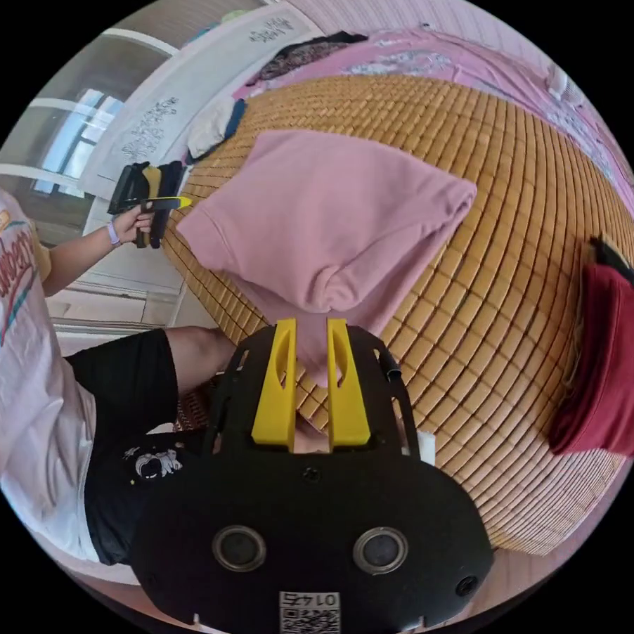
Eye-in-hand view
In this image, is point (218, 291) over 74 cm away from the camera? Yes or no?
No

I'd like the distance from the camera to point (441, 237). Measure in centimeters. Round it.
23

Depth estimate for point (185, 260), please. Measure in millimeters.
541

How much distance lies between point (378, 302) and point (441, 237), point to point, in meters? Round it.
0.13

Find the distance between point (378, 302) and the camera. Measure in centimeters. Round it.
26

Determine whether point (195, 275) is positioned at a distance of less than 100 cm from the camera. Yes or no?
Yes

